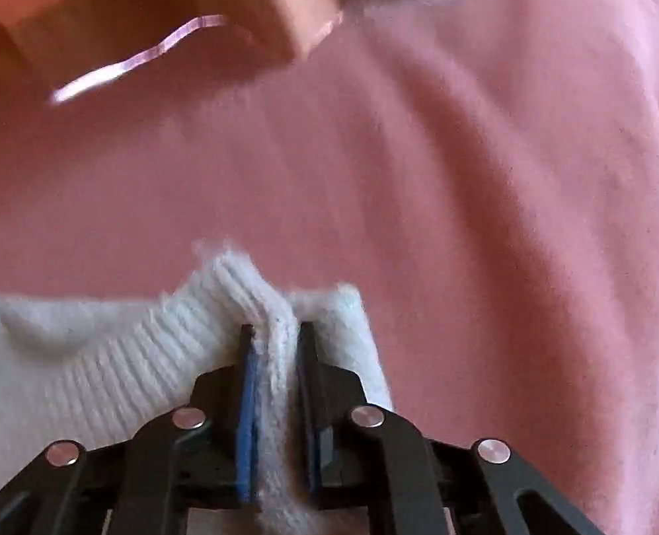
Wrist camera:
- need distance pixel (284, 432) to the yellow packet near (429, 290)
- Yellow packet not found
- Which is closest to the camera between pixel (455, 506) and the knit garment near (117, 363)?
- Pixel (455, 506)
